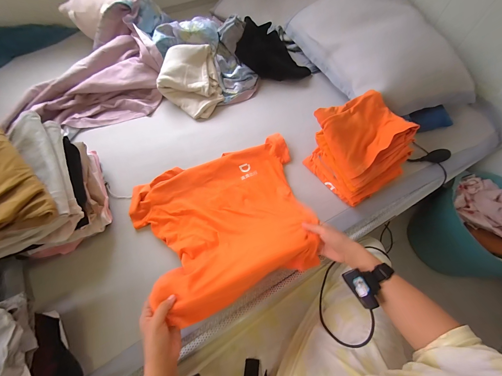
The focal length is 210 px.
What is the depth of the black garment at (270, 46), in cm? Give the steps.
Edges: (245, 16), (297, 80)
Actual size ≈ 35.7 cm
Size in the image = √((297 - 245)² + (80 - 16)²) = 82 px
Depth = focal length × actual size / size in the image = 210 × 35.7 / 82 = 91.4 cm
